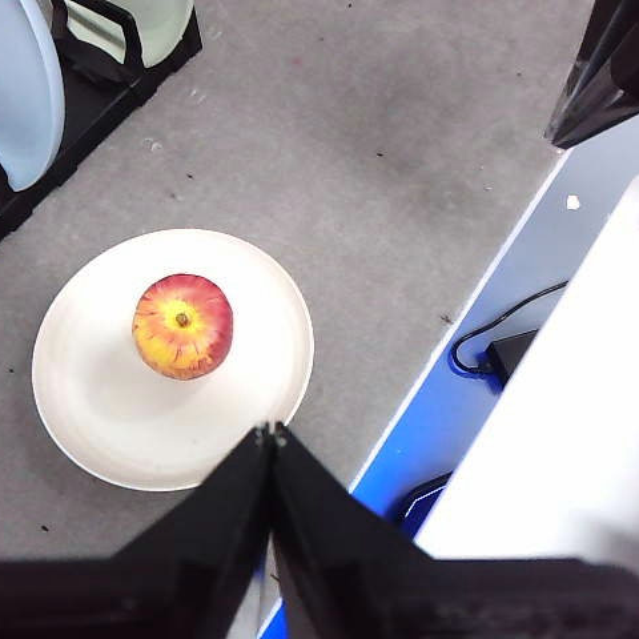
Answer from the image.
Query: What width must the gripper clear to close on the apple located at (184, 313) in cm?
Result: 6.8 cm.
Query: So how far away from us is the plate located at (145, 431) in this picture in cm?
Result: 43.1 cm.
